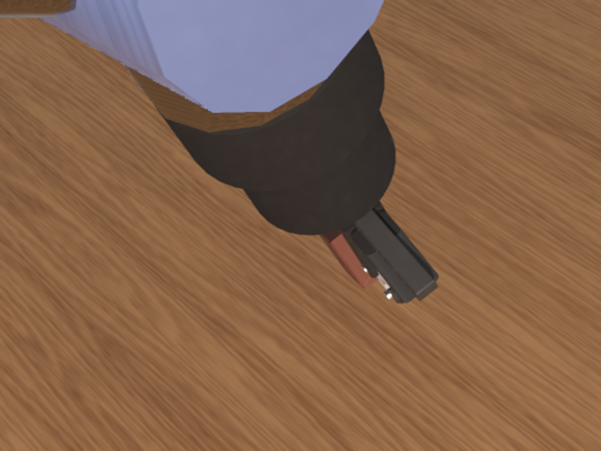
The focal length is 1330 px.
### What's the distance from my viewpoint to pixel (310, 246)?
29.6 inches

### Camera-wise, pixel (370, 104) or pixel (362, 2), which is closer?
pixel (362, 2)

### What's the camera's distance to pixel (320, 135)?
16.1 inches

